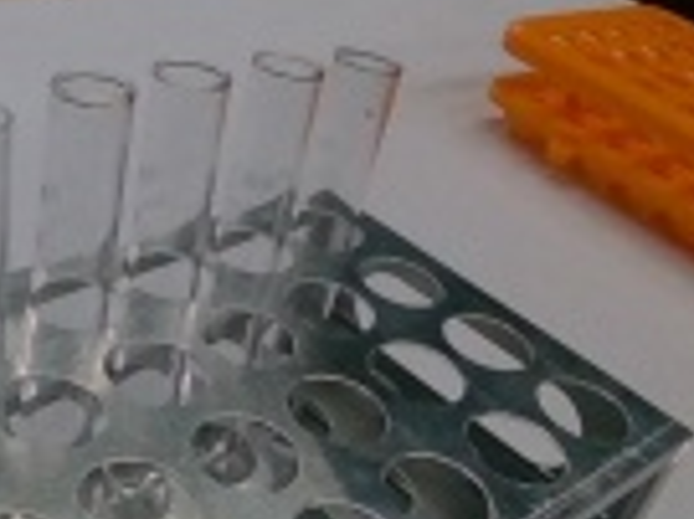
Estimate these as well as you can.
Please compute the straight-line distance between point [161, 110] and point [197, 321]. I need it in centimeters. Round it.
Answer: 4 centimeters.
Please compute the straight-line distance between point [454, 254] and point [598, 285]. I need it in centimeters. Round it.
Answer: 6 centimeters.
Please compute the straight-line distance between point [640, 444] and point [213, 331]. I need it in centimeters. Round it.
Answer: 8 centimeters.
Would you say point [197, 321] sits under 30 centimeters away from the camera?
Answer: Yes.
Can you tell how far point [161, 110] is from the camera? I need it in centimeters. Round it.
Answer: 21 centimeters.
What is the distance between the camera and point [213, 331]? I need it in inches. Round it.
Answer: 8 inches.
